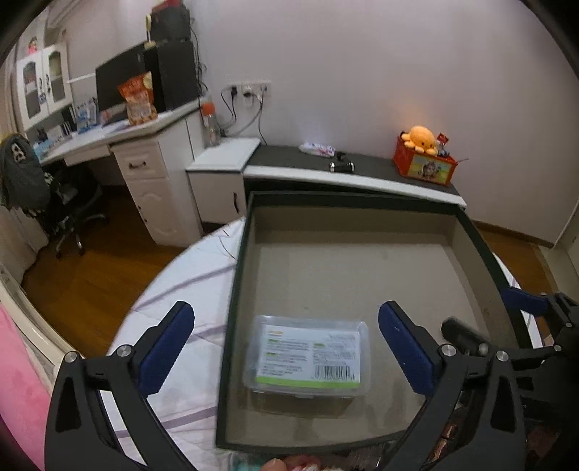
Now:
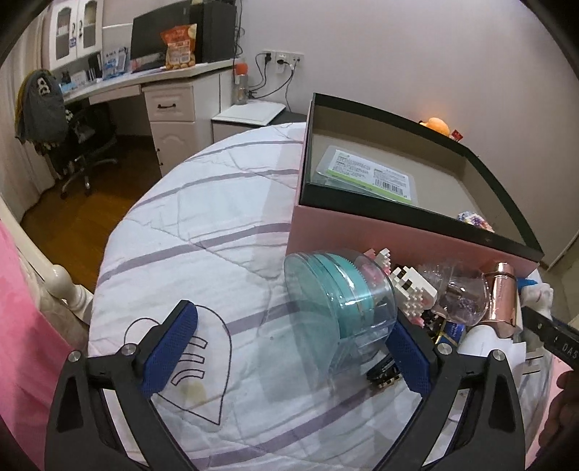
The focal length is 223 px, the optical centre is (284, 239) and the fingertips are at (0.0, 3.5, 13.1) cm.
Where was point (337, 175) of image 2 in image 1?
[267, 381]
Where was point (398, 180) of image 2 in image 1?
[346, 350]
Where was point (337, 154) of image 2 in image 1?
[267, 337]
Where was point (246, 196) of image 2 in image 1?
[189, 372]
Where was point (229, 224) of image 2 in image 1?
[178, 407]
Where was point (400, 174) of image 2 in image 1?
[349, 335]
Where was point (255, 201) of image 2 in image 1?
[197, 377]
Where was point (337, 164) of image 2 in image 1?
[266, 359]
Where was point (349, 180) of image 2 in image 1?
[281, 384]
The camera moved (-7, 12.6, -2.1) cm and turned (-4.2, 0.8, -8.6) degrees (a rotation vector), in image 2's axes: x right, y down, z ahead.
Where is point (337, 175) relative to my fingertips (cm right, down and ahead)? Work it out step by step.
In image 1: (267, 381)
Lens distortion: too large to triangulate
Estimated depth ~ 16.1 cm
Right of the camera ~ 4.0 cm
Down from the camera ~ -4.8 cm
From the fingertips = (right, down, depth) - fingertips = (4.0, -4.8, 16.1) - (0.0, 3.5, 13.1) = (4.0, -8.3, 3.0) cm
Would the fingertips close on that exact spot? no
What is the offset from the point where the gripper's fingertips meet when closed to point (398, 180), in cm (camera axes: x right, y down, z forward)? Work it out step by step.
In image 1: (346, 350)
Lens distortion: too large to triangulate
Estimated depth ~ 17.0 cm
Right of the camera ~ 9.8 cm
Down from the camera ~ -5.0 cm
From the fingertips = (right, down, depth) - fingertips = (9.8, -5.0, 17.0) - (0.0, 3.5, 13.1) = (9.8, -8.5, 3.9) cm
Would the fingertips close on that exact spot? no
